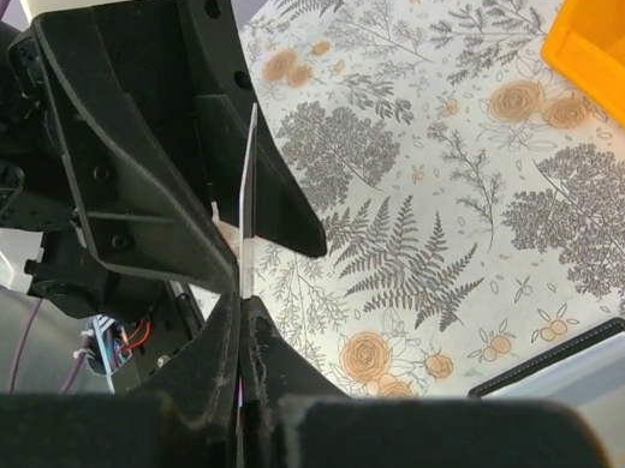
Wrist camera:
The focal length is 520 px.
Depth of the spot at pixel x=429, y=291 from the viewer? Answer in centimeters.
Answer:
41.3 cm
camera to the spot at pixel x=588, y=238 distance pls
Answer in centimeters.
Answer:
37.5 cm
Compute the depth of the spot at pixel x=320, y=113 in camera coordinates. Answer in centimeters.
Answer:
55.1 cm
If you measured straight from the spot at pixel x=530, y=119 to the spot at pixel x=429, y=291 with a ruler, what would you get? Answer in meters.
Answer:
0.157 m
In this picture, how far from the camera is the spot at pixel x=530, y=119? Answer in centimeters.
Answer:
43.2 cm
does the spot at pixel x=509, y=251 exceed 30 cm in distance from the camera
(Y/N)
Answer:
Y
